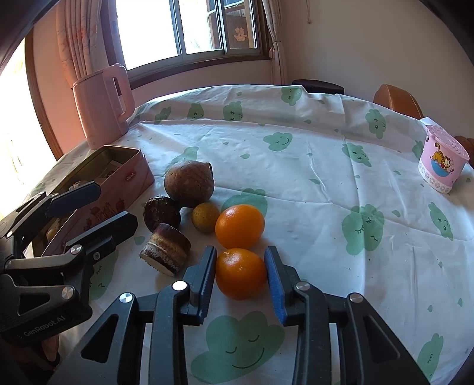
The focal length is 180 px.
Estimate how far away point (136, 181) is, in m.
0.198
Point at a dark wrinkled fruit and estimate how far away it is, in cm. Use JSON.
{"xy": [160, 209], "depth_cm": 14.7}
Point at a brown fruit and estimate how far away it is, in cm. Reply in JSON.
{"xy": [188, 181], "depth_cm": 15.2}
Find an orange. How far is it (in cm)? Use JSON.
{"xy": [240, 272], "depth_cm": 10.0}
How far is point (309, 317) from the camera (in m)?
0.056
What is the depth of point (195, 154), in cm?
25.4
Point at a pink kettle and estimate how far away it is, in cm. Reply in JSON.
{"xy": [102, 116], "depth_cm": 33.2}
